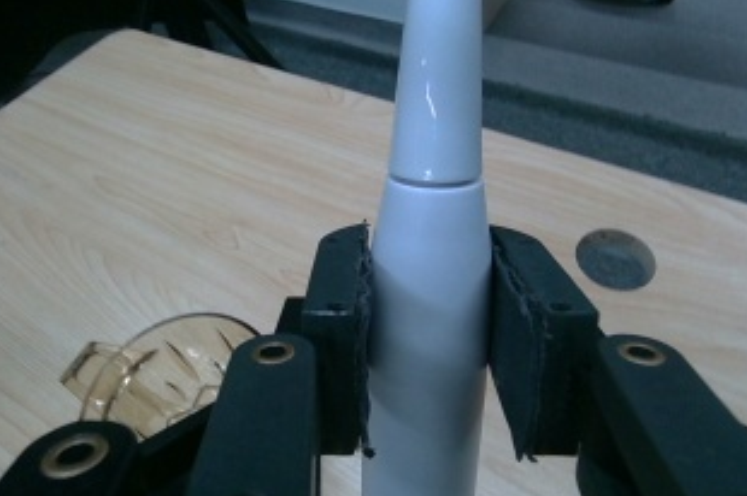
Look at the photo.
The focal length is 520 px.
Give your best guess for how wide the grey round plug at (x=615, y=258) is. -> 49mm
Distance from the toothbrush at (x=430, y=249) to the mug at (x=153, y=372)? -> 180mm
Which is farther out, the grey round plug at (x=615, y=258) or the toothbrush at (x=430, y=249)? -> The grey round plug
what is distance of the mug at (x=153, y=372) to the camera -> 223mm
